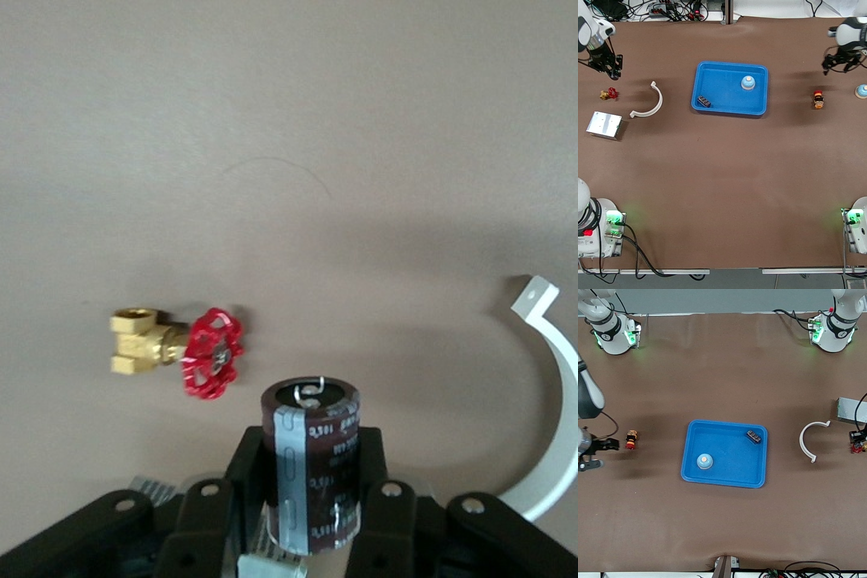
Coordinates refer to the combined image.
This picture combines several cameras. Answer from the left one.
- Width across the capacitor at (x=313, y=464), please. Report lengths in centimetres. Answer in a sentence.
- Edge to edge, the capacitor at (x=313, y=464) spans 2.4 cm.
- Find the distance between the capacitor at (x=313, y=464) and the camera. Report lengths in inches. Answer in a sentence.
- The camera is separated from the capacitor at (x=313, y=464) by 5.1 in.
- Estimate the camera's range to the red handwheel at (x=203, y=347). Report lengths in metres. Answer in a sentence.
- From where the picture was taken, the red handwheel at (x=203, y=347) is about 0.248 m away.
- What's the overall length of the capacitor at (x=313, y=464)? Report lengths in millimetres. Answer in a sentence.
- Lengthwise, the capacitor at (x=313, y=464) comes in at around 51 mm.
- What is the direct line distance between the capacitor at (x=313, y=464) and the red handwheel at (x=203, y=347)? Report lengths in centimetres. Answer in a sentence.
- The actual distance between the capacitor at (x=313, y=464) and the red handwheel at (x=203, y=347) is close to 13.7 cm.
